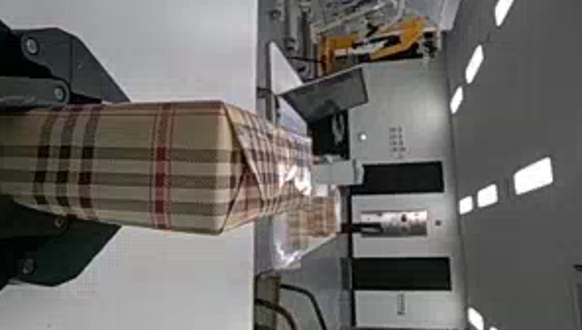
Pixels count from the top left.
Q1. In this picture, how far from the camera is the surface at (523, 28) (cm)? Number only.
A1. 506.4

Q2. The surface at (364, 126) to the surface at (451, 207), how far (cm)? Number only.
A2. 295.9

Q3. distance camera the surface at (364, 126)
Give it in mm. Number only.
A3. 11157

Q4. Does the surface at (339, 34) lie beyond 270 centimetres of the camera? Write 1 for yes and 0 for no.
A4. 1

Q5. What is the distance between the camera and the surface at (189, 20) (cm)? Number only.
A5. 36.7

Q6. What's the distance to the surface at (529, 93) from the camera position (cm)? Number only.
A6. 503.5

